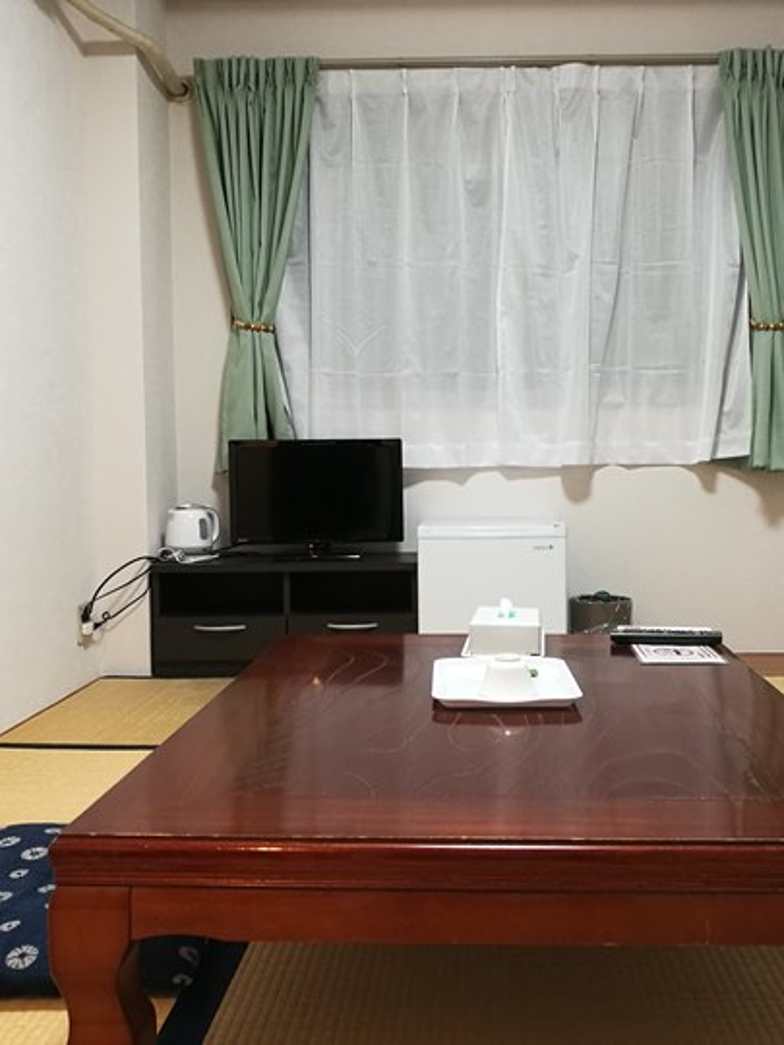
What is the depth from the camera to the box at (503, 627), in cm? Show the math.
Opposite edges: (467, 630), (544, 630)
True span across the line of sight ≈ 14.1 cm
Span in the image = 544 − 467 = 77 px
Focal length ≈ 1090 px
Distance from the camera = focal length × true span / span in the image = 1090 × 14.1 / 77 = 199.6 cm
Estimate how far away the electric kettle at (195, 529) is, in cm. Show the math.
Opposite edges: (164, 529), (220, 529)
True span across the line of sight ≈ 19.5 cm
Span in the image = 220 − 164 = 56 px
Distance from the camera = focal length × true span / span in the image = 1090 × 19.5 / 56 = 379.6 cm
